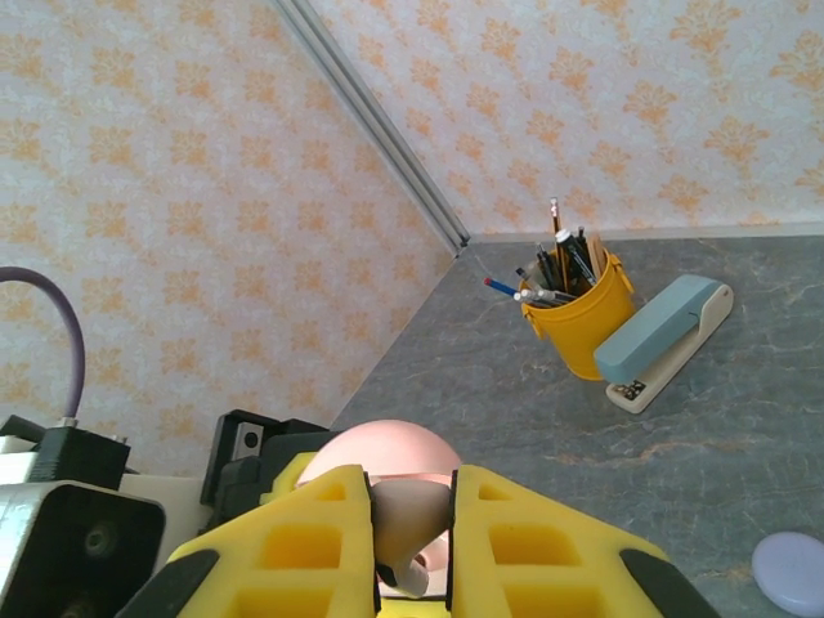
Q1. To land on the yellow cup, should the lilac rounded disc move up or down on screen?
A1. Up.

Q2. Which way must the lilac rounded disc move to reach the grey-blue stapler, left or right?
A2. Left.

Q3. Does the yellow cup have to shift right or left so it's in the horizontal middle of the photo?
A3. Left.

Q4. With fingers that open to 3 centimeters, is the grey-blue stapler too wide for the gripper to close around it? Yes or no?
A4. Yes.

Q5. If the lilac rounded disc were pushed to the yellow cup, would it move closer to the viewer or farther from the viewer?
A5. Farther.

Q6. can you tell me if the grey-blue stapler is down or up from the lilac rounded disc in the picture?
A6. Up.

